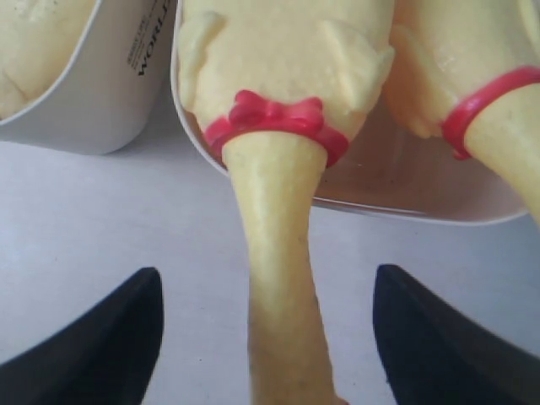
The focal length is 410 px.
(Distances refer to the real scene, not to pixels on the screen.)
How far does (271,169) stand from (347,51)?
0.160 ft

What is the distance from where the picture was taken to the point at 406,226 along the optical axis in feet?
1.031

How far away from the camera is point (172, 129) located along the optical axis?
32.2cm

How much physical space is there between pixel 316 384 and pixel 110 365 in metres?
0.062

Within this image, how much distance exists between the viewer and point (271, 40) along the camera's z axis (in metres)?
0.140

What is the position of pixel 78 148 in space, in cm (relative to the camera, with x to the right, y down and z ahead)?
(-12.4, -2.4, 27.4)

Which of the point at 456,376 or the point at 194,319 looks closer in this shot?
the point at 456,376

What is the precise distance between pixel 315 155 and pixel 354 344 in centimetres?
21.3

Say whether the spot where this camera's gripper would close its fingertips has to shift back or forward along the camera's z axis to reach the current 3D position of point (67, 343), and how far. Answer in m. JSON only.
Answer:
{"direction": "back", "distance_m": 0.041}

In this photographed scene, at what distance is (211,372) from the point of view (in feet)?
1.007

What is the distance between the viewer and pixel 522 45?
171 millimetres

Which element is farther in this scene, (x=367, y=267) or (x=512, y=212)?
(x=367, y=267)

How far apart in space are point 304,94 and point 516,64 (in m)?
0.092

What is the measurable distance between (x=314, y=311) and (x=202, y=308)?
0.200 metres

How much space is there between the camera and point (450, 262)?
1.023ft

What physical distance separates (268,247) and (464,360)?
0.232ft

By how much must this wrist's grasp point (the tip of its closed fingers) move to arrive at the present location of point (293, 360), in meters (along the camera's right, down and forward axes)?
(0.008, 0.018, -0.001)

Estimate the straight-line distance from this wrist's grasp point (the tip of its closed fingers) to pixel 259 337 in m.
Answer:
0.014

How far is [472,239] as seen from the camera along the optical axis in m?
0.313

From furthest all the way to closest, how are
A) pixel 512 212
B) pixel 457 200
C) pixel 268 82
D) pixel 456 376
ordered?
pixel 457 200, pixel 512 212, pixel 268 82, pixel 456 376

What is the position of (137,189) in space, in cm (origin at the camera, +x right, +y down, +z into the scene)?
(-10.0, 0.3, 31.8)

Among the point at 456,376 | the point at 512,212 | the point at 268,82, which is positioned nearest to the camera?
the point at 456,376

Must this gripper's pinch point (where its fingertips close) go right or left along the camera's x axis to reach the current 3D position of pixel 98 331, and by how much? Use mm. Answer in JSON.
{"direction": "left", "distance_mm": 33}

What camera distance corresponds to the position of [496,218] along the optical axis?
0.553ft

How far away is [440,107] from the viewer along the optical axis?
0.177 meters

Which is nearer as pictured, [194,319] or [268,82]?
[268,82]

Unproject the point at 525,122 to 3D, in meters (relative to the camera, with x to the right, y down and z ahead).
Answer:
(0.097, -0.023, 0.158)
